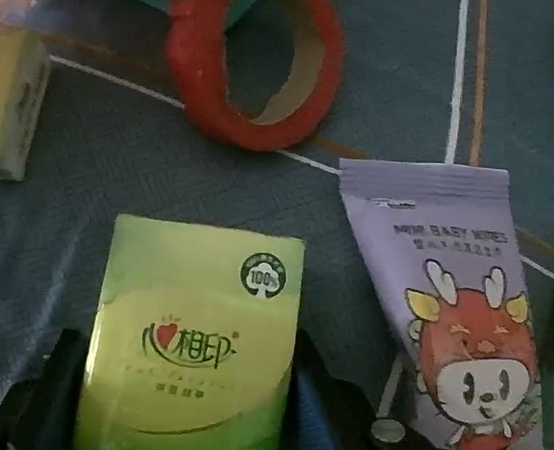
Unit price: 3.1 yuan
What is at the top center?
A roll of red tape
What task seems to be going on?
The gripper seems to be picking up or placing a green tissue pack.
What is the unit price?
3.1 yuan
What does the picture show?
A green tissue pack, a purple pack of baby wipes and a roll of red tape lie on a dark blue cloth with white and orange lines.
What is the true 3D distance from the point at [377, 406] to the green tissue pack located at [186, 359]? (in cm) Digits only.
5.9
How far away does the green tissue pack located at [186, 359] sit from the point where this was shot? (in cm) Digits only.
9.7
